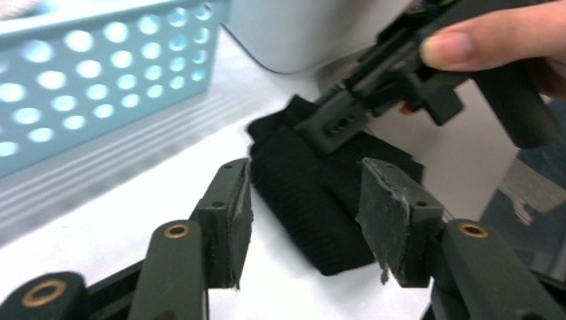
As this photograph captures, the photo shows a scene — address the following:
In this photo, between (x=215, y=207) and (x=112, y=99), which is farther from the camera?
(x=112, y=99)

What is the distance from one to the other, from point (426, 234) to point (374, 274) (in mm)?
118

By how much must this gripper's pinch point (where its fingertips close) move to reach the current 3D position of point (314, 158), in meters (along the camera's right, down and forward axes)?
(0.009, -0.008, 0.055)

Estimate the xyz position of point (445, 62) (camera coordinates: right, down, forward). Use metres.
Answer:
(0.073, -0.044, 0.130)

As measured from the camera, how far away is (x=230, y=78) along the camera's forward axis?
8.84 inches

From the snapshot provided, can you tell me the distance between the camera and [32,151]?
144mm

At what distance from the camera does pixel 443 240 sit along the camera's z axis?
0.065m

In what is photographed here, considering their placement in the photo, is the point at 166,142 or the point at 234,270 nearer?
the point at 234,270

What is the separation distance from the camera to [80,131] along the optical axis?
155mm

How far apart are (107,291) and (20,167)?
5.24 inches

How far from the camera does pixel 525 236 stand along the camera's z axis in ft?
0.728

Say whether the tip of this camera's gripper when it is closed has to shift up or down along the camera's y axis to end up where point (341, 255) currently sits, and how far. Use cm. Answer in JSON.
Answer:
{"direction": "down", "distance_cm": 4.4}

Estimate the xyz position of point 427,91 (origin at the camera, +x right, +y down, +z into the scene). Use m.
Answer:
(0.074, -0.035, 0.147)

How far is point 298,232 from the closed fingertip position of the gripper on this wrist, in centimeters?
5.8

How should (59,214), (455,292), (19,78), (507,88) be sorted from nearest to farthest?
(455,292) → (19,78) → (59,214) → (507,88)

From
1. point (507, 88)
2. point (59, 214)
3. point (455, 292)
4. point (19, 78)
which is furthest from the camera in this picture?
point (507, 88)

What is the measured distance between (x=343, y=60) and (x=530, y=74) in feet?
0.456

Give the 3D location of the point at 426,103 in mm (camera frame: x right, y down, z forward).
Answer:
(83, -32, 166)

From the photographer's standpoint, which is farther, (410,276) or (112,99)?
(112,99)

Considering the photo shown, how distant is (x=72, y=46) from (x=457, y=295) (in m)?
0.151

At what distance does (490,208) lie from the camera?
0.228m

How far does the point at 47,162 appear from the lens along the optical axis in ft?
0.506

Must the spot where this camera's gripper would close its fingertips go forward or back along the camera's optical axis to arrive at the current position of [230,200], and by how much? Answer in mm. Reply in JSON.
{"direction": "back", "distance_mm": 39}

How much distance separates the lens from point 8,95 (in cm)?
11.4

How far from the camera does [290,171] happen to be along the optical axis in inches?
6.48

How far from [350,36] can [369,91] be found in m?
0.108

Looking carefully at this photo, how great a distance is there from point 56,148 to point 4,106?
1.63 inches
